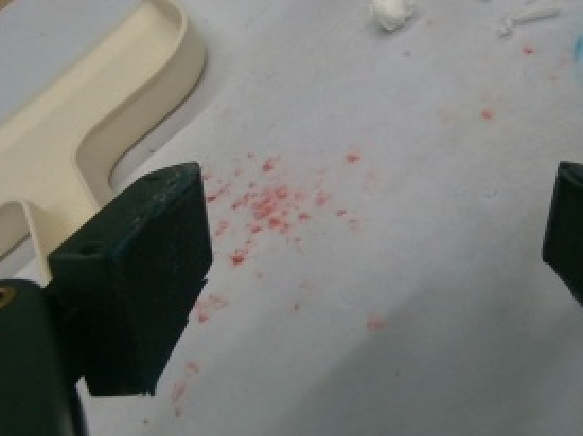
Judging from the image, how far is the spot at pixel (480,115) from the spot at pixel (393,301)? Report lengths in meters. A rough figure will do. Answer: 0.07
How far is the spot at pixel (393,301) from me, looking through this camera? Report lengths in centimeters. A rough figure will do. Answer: 12
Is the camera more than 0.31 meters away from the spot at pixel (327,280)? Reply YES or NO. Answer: NO
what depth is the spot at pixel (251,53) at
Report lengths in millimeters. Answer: 209
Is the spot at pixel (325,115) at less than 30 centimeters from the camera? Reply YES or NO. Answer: YES
